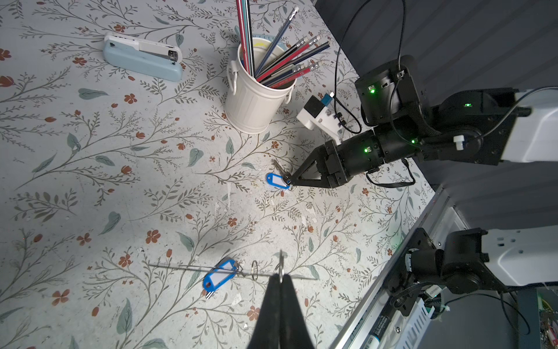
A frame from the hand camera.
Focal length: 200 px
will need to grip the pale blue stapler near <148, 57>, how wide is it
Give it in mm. 50 mm
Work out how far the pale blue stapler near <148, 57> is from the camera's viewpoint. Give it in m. 0.305 m
